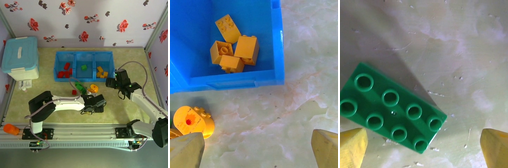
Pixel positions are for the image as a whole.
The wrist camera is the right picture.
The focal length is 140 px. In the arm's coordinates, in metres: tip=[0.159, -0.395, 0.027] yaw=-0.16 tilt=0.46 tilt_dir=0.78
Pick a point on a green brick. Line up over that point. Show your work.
Green brick: at (388, 108)
Where the gripper would land: (423, 126)
Error right in the picture: about -0.024 m
Error up in the picture: about 0.015 m
Picture right, in the arm's axes = (cos(yaw), sin(yaw)) = (cos(-0.16), sin(-0.16)) = (0.987, -0.159)
Picture up, in the arm's axes = (-sin(yaw), cos(yaw)) = (0.159, 0.987)
Move = error right * picture right + error up * picture up = -0.024 * (0.987, -0.159) + 0.015 * (0.159, 0.987) = (-0.021, 0.019) m
Goal = tip + move = (0.159, -0.395) + (-0.021, 0.019) = (0.138, -0.376) m
Distance to move = sqrt((-0.021)^2 + 0.019^2) = 0.028 m
Already lined up (within 0.02 m)? 0.028 >= 0.02, so no
